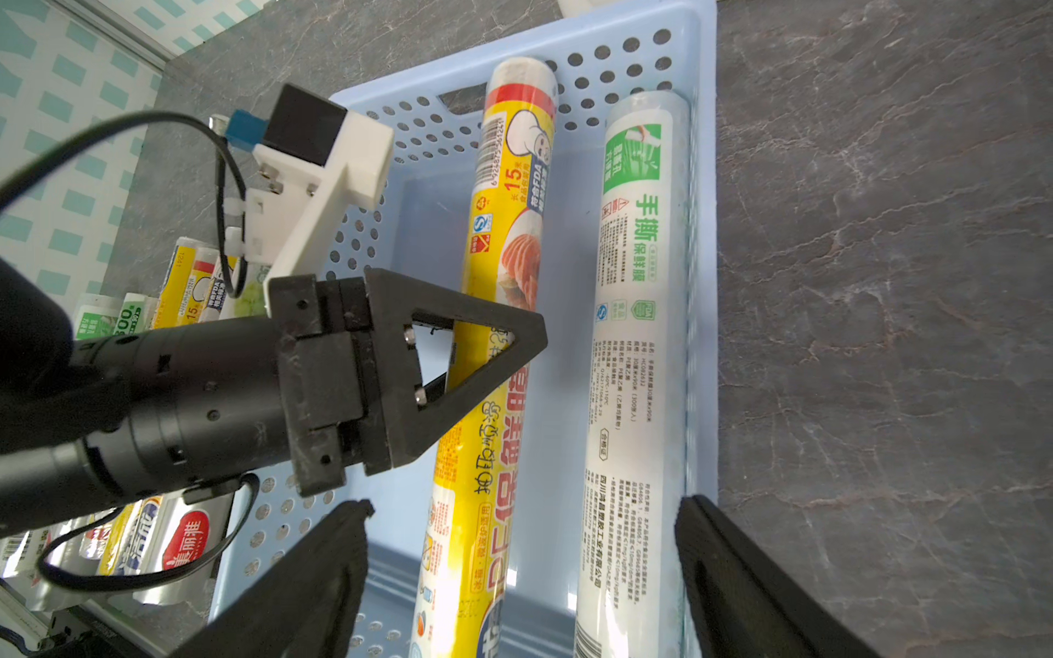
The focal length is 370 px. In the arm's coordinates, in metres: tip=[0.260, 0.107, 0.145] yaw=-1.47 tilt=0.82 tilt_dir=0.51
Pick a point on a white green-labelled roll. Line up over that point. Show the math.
White green-labelled roll: at (630, 583)
Spot straight below the gripper: (596, 483)
Gap right in the picture: about 0.013 m
Gap up in the picture: about -0.038 m
Picture right, in the arm's axes = (cos(yaw), sin(yaw)) = (cos(-1.47), sin(-1.47)) = (0.101, -0.995)
Picture up, in the arm's axes = (-sin(yaw), cos(yaw)) = (0.995, 0.101)
Move = gap right * picture right + gap up * picture up = 0.013 * (0.101, -0.995) + (-0.038) * (0.995, 0.101) = (-0.036, -0.017) m
Goal = tip + move = (0.260, 0.107) + (-0.036, -0.017) = (0.224, 0.090) m
Distance to move = sqrt((-0.036)^2 + (-0.017)^2) = 0.040 m
Lined up before moving (within 0.02 m)? 0.040 >= 0.02, so no
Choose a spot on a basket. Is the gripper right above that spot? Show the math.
Basket: at (638, 44)
Spot straight below the gripper: (596, 483)
Gap right in the picture: about 0.039 m
Gap up in the picture: about 0.208 m
Picture right, in the arm's axes = (cos(yaw), sin(yaw)) = (cos(-1.47), sin(-1.47)) = (0.101, -0.995)
Picture up, in the arm's axes = (-sin(yaw), cos(yaw)) = (0.995, 0.101)
Move = gap right * picture right + gap up * picture up = 0.039 * (0.101, -0.995) + 0.208 * (0.995, 0.101) = (0.211, -0.018) m
Goal = tip + move = (0.260, 0.107) + (0.211, -0.018) = (0.471, 0.089) m
Distance to move = sqrt(0.211^2 + (-0.018)^2) = 0.212 m
Lined up (within 0.02 m)? 0.212 >= 0.02, so no
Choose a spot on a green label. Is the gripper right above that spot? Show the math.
Green label: at (634, 147)
Spot straight below the gripper: (596, 483)
Gap right in the picture: about 0.031 m
Gap up in the picture: about 0.161 m
Picture right, in the arm's axes = (cos(yaw), sin(yaw)) = (cos(-1.47), sin(-1.47)) = (0.101, -0.995)
Picture up, in the arm's axes = (-sin(yaw), cos(yaw)) = (0.995, 0.101)
Move = gap right * picture right + gap up * picture up = 0.031 * (0.101, -0.995) + 0.161 * (0.995, 0.101) = (0.163, -0.015) m
Goal = tip + move = (0.260, 0.107) + (0.163, -0.015) = (0.423, 0.092) m
Distance to move = sqrt(0.163^2 + (-0.015)^2) = 0.164 m
Lined up (within 0.02 m)? 0.164 >= 0.02, so no
